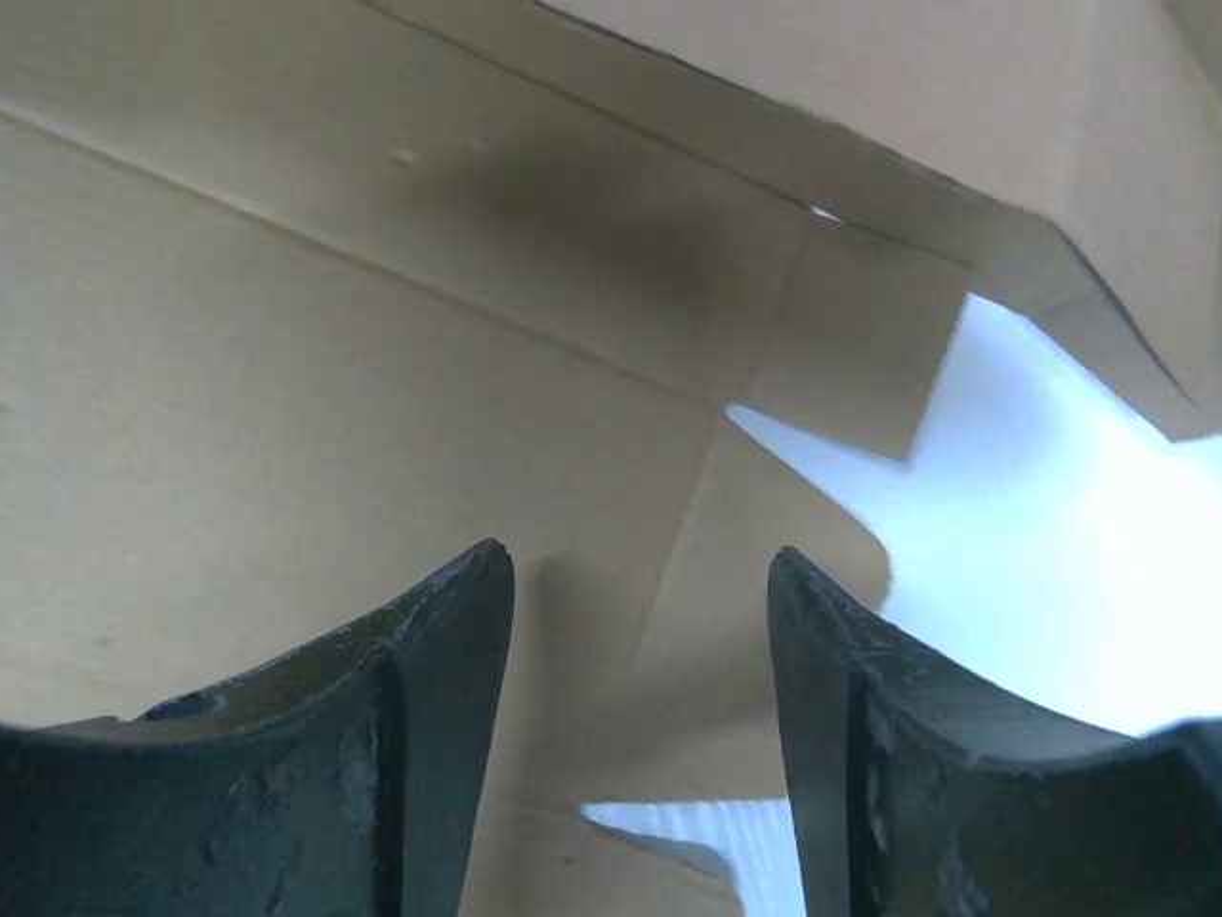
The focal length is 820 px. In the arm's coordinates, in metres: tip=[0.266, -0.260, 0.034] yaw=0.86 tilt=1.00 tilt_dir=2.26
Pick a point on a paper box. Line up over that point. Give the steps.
Paper box: pixel (283, 325)
Spot straight below the gripper: (612, 555)
Gap right in the picture ≈ -0.067 m
Gap up in the picture ≈ 0.044 m
Picture right, in the arm's axes = (cos(yaw), sin(yaw)) = (cos(0.86), sin(0.86)) = (0.652, 0.758)
Picture up, in the arm's axes = (-sin(yaw), cos(yaw)) = (-0.758, 0.652)
Move = gap right × picture right + gap up × picture up = -0.067 × (0.652, 0.758) + 0.044 × (-0.758, 0.652) = (-0.077, -0.022) m
Goal = tip + move = (0.266, -0.260) + (-0.077, -0.022) = (0.189, -0.282) m
Distance to move = √((-0.077)² + (-0.022)²) = 0.080 m
Already lined up (within 0.02 m)? 0.080 ≥ 0.02, so no
